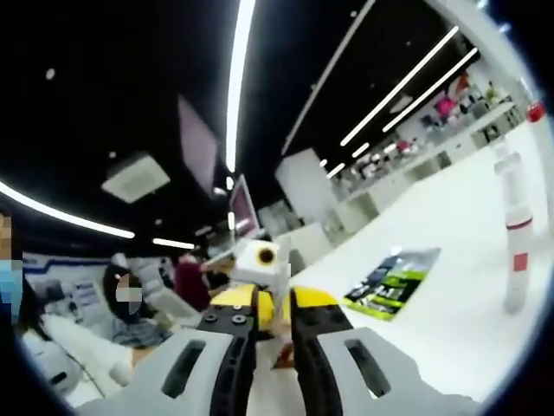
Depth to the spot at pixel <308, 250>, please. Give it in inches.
About 78.5 in.
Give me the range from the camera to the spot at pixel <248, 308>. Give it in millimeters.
83 mm from the camera.
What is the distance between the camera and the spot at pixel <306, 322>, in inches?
About 2.8 in from the camera.
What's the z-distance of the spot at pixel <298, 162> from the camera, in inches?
Maybe 184.9 in.
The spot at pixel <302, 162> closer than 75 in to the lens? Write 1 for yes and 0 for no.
0
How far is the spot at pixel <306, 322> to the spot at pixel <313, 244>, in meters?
~2.026 m
